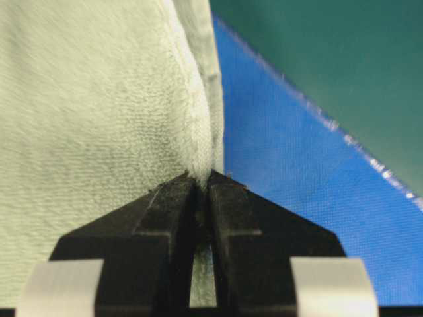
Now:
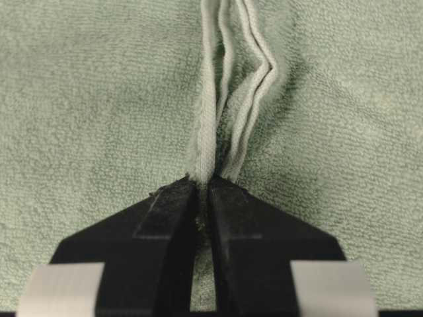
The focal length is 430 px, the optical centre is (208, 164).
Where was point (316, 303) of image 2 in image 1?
on the gripper
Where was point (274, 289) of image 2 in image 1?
on the gripper
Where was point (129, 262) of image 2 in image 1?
on the gripper
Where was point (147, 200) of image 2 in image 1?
on the gripper
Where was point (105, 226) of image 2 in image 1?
on the gripper
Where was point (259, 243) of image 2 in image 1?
on the gripper
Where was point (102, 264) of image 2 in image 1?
on the gripper
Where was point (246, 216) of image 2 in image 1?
on the gripper
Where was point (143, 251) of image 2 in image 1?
on the gripper
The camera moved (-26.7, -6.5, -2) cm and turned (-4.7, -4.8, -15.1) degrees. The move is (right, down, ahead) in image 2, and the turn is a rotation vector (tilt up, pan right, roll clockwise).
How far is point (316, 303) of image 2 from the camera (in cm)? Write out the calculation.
Same point in image 1: it moves with the camera, so can't triangulate
Depth by eye ≈ 7.6 cm
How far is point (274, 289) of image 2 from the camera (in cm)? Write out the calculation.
Same point in image 1: it moves with the camera, so can't triangulate
Depth by eye ≈ 7.7 cm
